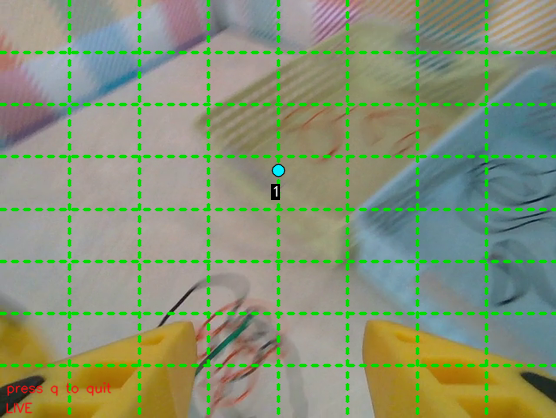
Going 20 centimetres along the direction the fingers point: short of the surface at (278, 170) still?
Yes.

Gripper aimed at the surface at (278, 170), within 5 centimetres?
No.

